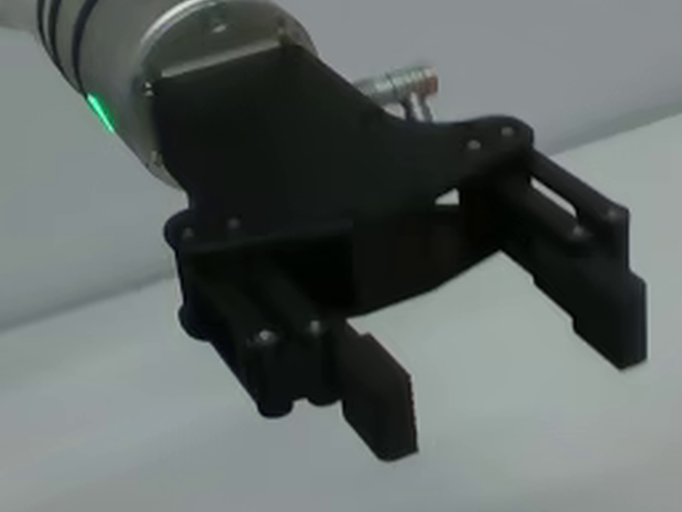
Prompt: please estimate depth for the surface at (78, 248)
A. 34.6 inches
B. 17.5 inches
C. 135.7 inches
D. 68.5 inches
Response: A

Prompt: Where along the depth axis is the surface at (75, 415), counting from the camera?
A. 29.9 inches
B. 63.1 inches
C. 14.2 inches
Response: A

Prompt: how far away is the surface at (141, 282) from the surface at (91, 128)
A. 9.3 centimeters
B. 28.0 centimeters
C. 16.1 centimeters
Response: A

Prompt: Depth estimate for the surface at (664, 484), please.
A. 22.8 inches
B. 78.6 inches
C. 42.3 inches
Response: A

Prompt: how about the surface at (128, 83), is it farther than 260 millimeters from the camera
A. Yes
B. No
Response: A

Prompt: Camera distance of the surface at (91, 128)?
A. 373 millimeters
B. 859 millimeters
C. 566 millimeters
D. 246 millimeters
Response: B

